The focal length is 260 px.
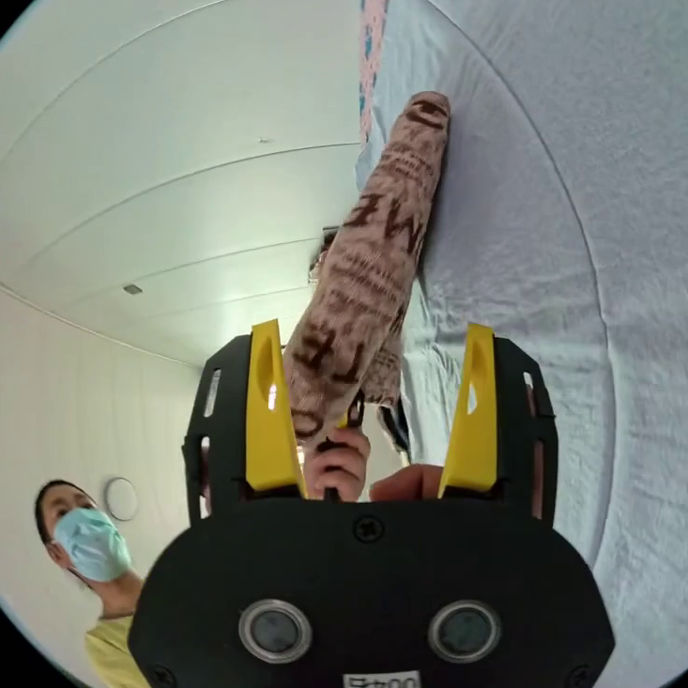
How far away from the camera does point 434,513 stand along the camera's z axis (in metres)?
0.047

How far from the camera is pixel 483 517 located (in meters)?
0.044

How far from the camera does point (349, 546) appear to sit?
0.144 ft

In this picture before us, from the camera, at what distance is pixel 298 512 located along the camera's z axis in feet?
0.165

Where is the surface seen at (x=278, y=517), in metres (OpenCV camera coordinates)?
(-0.015, 0.037, 0.049)

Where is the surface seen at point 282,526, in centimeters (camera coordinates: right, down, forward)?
(-1.4, 3.8, 4.8)

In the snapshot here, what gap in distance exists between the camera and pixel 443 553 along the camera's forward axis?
0.040m

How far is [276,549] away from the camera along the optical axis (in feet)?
0.144

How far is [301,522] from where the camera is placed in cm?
4.8

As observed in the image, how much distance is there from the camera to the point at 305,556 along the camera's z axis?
0.140ft

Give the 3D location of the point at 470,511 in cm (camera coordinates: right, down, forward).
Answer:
(2.6, 3.7, 4.6)

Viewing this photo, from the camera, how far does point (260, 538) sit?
0.046m
